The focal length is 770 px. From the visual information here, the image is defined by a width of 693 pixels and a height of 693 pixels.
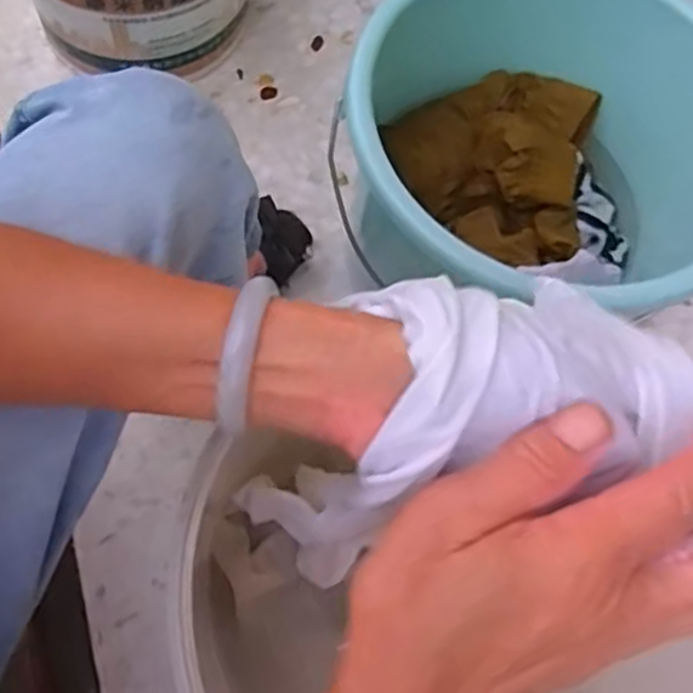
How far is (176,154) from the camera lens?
33.9 cm

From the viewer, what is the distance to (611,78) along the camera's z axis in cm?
72.8

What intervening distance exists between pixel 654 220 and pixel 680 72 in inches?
5.55

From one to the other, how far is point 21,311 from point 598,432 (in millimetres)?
218

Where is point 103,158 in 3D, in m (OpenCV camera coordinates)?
(-0.111, -0.086, 0.329)

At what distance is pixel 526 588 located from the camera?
10.43 inches

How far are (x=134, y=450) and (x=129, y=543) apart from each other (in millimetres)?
87

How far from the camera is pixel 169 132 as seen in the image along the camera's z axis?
1.108ft

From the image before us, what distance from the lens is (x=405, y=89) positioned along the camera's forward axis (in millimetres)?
716

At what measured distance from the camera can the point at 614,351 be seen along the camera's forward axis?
32.1 cm

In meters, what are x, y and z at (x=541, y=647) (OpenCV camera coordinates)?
(0.058, 0.091, 0.271)

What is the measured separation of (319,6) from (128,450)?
2.004 feet

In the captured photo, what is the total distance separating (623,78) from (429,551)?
0.595 m

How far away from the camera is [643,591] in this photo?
0.278m

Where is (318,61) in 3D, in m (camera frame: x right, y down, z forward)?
(-0.039, -0.367, 0.945)

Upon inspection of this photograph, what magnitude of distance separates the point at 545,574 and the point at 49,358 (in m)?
0.195

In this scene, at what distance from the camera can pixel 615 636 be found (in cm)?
27.8

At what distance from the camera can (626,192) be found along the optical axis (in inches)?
30.63
